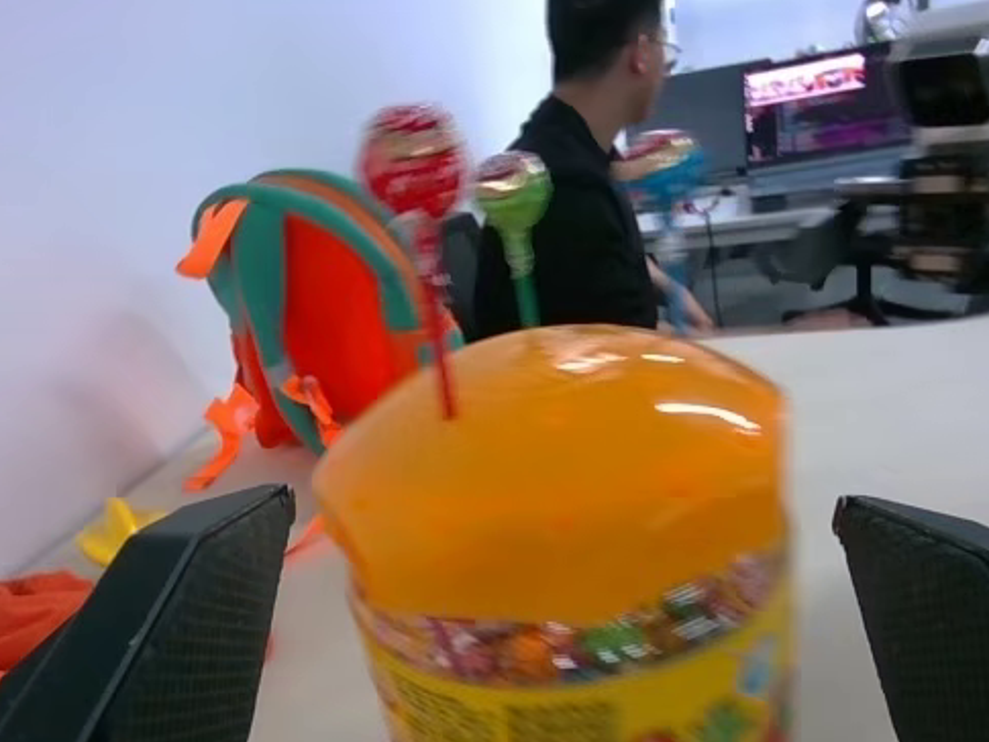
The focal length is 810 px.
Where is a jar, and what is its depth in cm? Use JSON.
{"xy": [627, 718], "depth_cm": 19.5}
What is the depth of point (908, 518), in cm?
8.8
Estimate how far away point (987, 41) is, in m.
0.320
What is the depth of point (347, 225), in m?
0.585
